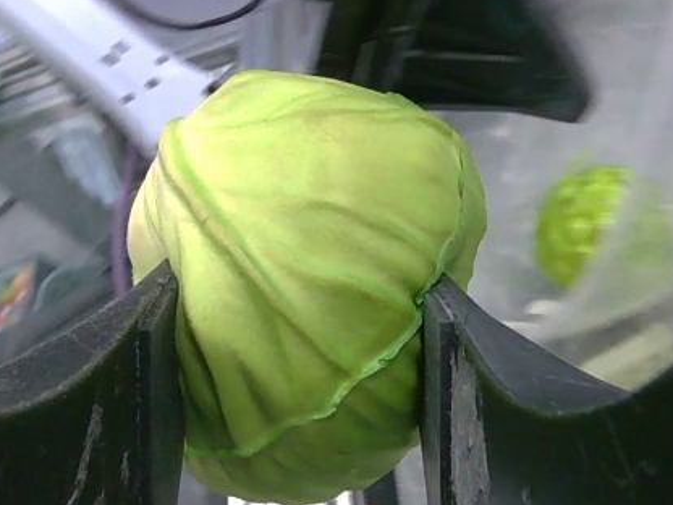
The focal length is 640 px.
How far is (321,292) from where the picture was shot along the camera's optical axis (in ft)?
0.373

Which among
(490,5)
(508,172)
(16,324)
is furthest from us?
(16,324)

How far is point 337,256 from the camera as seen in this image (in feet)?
0.378

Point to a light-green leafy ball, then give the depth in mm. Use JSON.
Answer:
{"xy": [309, 298], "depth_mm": 113}

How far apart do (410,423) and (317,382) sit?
0.082 feet

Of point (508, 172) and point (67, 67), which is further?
point (508, 172)

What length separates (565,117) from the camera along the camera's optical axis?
0.232 metres

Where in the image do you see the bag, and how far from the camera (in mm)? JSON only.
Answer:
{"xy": [581, 224], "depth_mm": 367}

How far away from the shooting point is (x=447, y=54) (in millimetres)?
211

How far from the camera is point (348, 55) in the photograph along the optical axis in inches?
7.69

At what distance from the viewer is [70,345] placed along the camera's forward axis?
9.3cm

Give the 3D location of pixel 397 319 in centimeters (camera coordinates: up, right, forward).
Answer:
(-1.2, 1.1, 11.9)

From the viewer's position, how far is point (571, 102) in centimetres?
22.5

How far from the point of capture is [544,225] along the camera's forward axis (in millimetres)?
396

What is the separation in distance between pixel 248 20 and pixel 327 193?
637mm

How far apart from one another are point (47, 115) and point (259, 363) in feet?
2.493

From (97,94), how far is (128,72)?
25 mm

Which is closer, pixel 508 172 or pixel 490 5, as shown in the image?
pixel 490 5

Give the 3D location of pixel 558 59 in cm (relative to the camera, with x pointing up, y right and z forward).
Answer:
(6.5, 7.5, 21.0)
